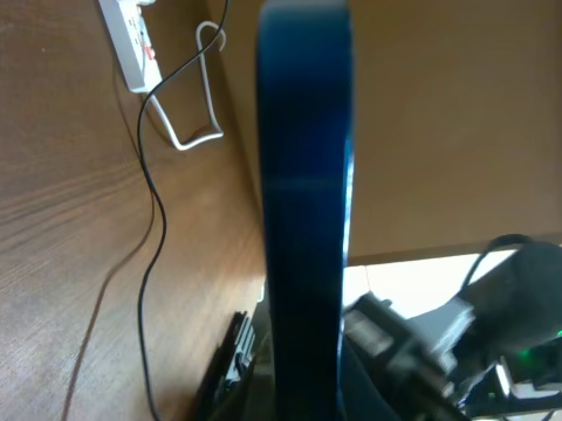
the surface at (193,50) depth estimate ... 74.4 centimetres
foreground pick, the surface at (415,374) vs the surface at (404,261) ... the surface at (415,374)
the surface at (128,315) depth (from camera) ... 43.0 centimetres
